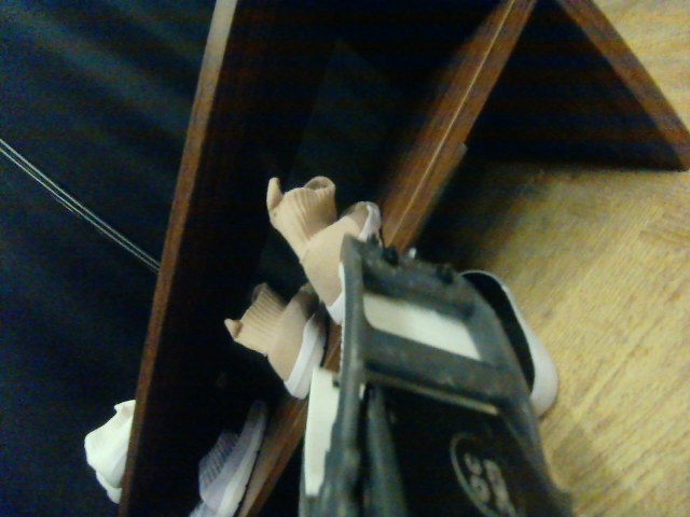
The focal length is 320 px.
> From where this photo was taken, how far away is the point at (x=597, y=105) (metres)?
About 0.170 meters
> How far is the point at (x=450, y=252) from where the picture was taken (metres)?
About 0.334 meters
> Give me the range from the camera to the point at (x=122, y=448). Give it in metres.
About 0.324 meters
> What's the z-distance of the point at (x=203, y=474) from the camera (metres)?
About 0.338 meters
